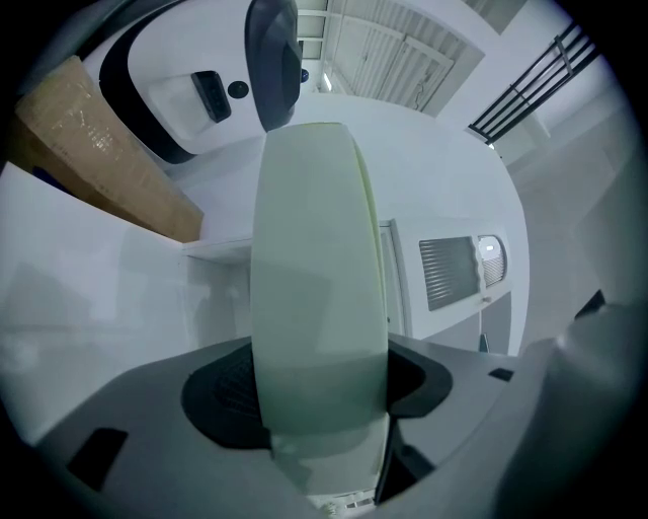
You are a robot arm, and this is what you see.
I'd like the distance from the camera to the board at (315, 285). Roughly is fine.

8 centimetres

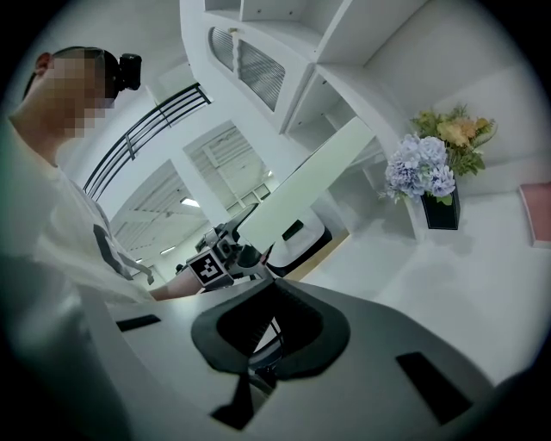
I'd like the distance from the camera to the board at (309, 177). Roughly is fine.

21 centimetres

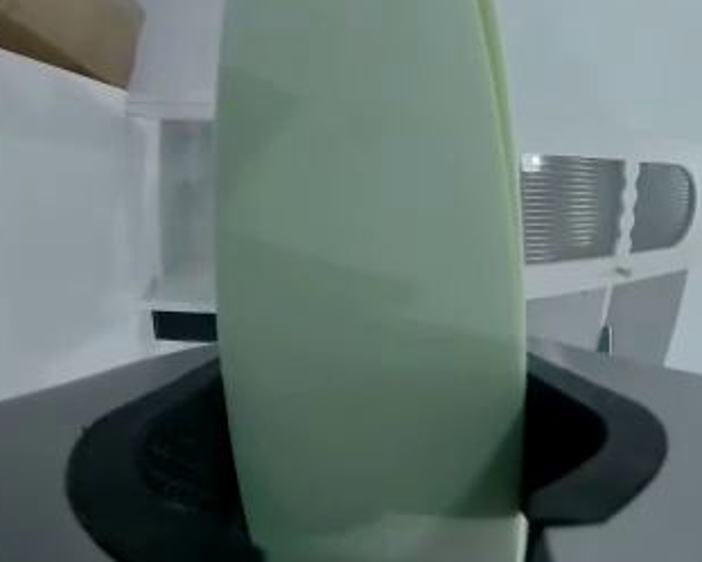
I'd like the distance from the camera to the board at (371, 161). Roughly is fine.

8 centimetres

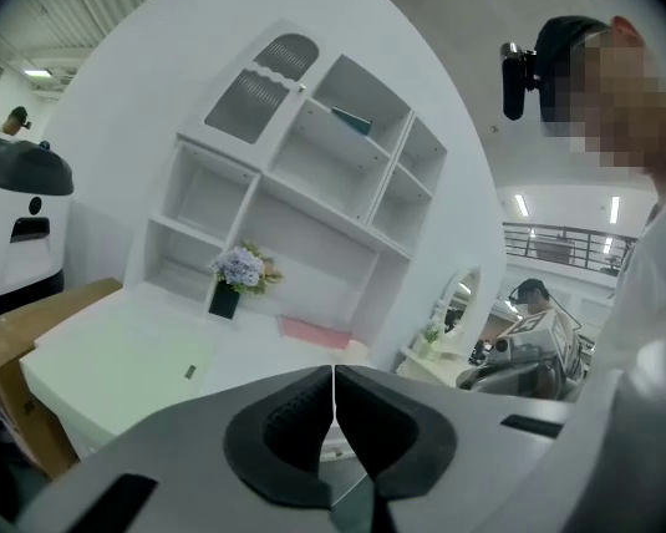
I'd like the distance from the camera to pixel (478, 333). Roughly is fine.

170 centimetres

